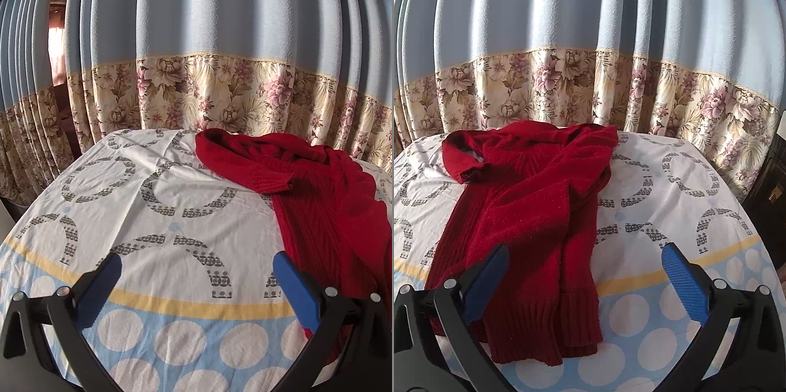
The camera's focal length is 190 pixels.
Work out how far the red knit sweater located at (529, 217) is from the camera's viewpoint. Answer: Around 7.7 inches
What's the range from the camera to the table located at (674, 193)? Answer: Around 12.9 inches
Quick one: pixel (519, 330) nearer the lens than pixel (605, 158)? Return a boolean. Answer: True
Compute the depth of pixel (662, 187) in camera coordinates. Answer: Around 13.3 inches
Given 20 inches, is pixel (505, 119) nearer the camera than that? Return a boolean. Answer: False
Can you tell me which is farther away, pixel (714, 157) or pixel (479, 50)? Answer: Pixel (714, 157)
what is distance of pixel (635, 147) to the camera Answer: Around 17.6 inches
